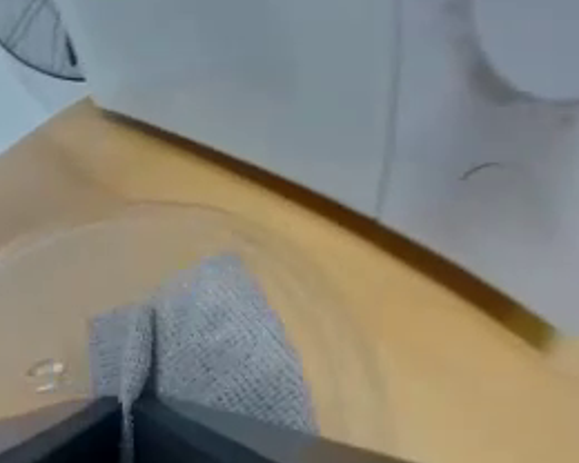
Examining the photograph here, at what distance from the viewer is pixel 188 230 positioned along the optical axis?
0.578ft

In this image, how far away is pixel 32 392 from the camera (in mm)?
107

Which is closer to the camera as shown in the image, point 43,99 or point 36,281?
point 36,281

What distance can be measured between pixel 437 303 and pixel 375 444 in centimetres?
6.7

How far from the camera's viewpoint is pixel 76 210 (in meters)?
0.215

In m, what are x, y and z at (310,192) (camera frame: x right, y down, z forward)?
(0.013, -0.023, 0.213)

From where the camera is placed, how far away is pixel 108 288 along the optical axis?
0.149 metres

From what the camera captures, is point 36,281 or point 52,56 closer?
point 36,281

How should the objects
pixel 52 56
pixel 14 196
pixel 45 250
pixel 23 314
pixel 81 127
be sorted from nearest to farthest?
1. pixel 23 314
2. pixel 45 250
3. pixel 14 196
4. pixel 81 127
5. pixel 52 56

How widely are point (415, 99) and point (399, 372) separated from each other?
0.097m

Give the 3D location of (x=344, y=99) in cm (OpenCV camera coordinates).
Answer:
(2.4, -5.2, 13.9)

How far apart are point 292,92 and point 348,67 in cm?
3.3

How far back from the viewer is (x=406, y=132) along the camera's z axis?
129 mm

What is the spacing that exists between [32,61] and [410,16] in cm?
114.2

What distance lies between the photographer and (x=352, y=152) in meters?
0.152

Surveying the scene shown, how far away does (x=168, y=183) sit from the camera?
234 millimetres

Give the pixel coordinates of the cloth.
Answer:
[217, 335]

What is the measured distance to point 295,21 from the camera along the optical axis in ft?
0.431
